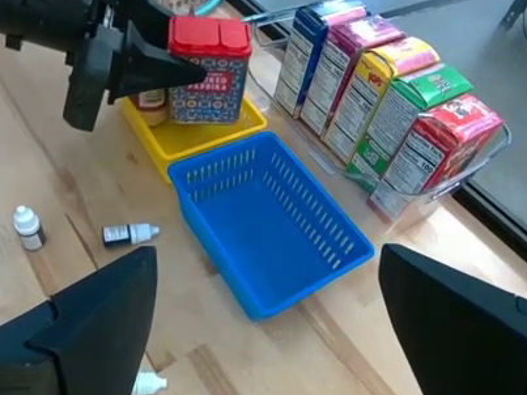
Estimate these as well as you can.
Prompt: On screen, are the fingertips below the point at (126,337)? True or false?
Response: false

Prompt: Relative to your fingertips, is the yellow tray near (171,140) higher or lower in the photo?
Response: higher

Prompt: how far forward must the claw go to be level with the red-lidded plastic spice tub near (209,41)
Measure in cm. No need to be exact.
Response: 26

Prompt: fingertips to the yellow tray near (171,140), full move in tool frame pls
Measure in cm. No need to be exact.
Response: left by 8; down by 5; forward by 35

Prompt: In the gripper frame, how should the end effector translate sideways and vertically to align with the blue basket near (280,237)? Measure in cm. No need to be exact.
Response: right by 3; down by 12

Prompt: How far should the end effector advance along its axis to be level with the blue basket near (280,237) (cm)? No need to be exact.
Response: 27

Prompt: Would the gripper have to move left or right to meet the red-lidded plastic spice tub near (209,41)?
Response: left

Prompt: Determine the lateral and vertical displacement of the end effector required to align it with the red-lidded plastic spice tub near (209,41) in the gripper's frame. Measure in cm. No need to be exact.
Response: left by 3; up by 5

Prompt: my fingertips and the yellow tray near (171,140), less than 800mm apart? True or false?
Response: true

